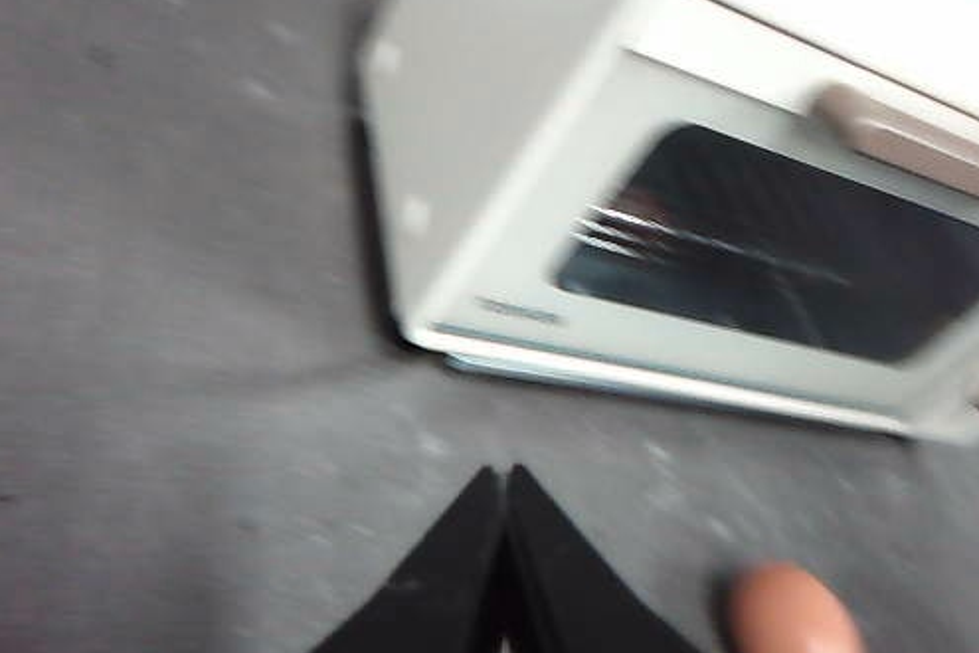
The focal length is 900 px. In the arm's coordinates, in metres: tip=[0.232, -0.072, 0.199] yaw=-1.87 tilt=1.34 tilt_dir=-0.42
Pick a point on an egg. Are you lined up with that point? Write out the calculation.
Egg: pixel (798, 640)
Spot straight below the gripper: below the image
Offset right in the image ~ 0.197 m
Offset up in the image ~ 0.116 m
Image right, in the arm's axes = (cos(yaw), sin(yaw)) = (cos(-1.87), sin(-1.87)) = (-0.295, -0.956)
Image up, in the arm's axes = (-sin(yaw), cos(yaw)) = (0.956, -0.295)
Move = offset right * image right + offset up * image up = 0.197 * (-0.295, -0.956) + 0.116 * (0.956, -0.295) = (0.053, -0.223) m
Target = tip + move = (0.232, -0.072) + (0.053, -0.223) = (0.285, -0.295) m
Length of the move = sqrt(0.053**2 + (-0.223)**2) = 0.229 m
Lined up (within 0.02 m)? 0.229 >= 0.02, so no
